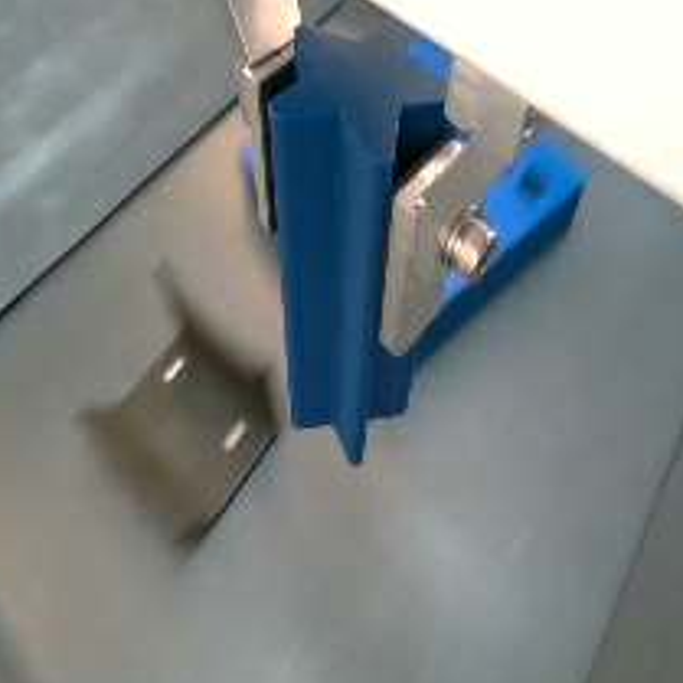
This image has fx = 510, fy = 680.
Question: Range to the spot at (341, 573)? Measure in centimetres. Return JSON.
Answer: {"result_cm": 36.6}

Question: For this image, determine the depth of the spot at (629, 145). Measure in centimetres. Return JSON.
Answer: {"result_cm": 6.5}

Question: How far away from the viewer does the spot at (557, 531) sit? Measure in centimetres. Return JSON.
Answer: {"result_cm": 37.6}

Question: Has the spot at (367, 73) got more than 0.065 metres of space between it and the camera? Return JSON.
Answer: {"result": true}

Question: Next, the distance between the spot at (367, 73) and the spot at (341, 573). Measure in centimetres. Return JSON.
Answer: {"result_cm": 29.7}

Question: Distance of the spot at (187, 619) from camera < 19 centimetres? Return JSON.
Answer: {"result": false}

